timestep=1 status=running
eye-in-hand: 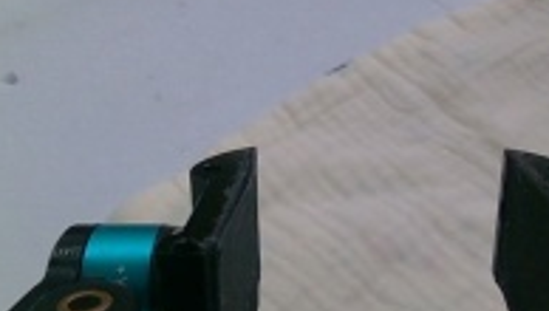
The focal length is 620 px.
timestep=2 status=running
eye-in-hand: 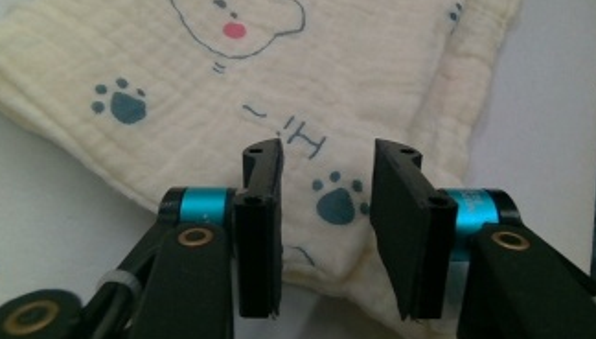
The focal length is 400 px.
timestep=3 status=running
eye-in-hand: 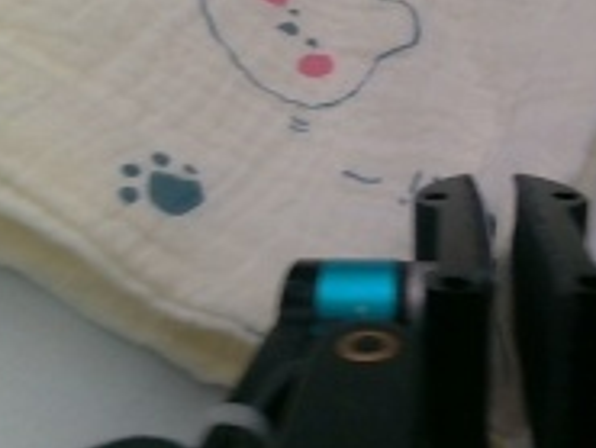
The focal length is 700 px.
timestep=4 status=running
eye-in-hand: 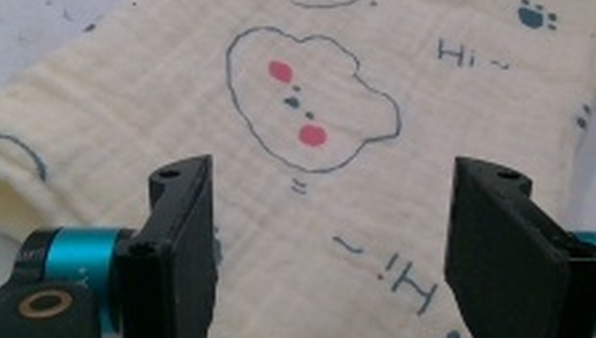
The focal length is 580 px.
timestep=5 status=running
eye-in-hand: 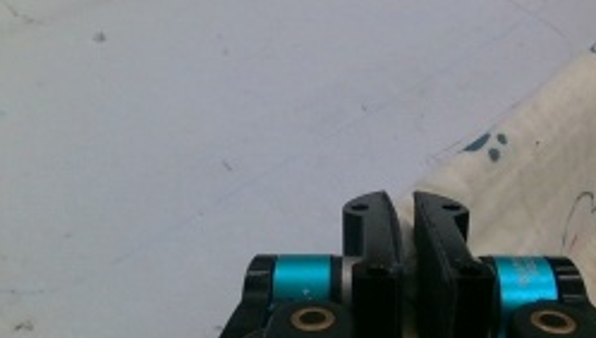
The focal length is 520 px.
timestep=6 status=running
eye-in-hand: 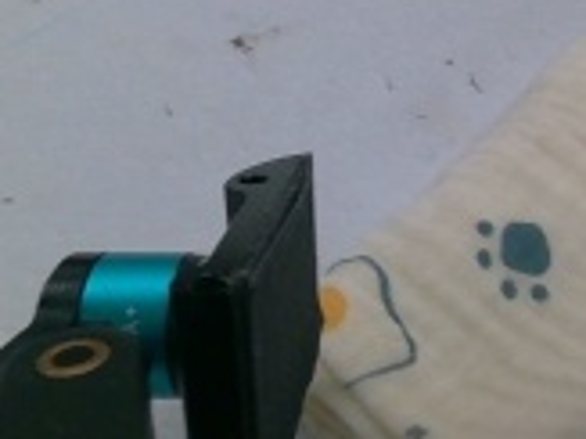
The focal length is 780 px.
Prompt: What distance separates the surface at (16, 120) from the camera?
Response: It's roughly 18.7 cm from the lens.

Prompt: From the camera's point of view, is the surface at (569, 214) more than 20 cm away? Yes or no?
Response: no

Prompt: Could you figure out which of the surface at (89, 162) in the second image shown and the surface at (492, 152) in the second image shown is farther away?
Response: Looks like the surface at (492, 152) in the second image shown.

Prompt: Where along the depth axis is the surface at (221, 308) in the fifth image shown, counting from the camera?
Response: Depth: 16.3 cm.

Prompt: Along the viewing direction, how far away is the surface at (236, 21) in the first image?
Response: The camera is 29.2 cm from the surface at (236, 21) in the first image.

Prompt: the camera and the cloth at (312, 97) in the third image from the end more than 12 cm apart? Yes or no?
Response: yes

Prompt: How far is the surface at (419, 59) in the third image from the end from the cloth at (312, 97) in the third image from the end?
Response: About 4.8 cm.

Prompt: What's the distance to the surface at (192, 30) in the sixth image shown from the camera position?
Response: Looks like 20.2 cm.

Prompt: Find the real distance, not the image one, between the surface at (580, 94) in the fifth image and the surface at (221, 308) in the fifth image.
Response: 13.3 cm

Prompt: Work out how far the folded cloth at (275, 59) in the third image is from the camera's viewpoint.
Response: I'd estimate 16.3 cm.

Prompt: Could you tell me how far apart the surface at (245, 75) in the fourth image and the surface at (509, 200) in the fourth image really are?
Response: I'd say 10.3 cm.

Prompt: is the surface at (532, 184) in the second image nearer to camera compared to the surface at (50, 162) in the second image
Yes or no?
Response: no

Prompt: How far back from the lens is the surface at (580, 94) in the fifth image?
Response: Roughly 16.0 cm.

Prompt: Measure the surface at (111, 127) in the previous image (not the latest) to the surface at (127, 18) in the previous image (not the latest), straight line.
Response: Best guess: 7.7 cm.

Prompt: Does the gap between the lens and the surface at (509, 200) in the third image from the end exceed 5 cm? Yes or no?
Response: yes

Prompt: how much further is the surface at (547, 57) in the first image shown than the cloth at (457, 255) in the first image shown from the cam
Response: It's 8.0 cm deeper.

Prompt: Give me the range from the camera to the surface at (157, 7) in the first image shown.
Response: That's 29.3 cm.

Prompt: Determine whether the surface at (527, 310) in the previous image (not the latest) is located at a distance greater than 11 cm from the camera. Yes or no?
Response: no

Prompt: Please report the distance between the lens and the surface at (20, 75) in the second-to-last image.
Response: I'd say 23.7 cm.

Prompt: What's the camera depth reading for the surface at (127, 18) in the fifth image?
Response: 26.7 cm.

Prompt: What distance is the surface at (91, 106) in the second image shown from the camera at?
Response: Somewhere near 10.0 cm.

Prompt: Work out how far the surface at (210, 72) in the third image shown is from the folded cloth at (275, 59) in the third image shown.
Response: Straight line: 1.5 cm.

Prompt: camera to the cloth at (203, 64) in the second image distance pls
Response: That's 12.7 cm.

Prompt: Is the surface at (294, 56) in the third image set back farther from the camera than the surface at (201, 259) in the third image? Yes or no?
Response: yes

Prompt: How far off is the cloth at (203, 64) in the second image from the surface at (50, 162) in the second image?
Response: Around 5.4 cm.

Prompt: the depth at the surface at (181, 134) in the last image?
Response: Depth: 18.2 cm.

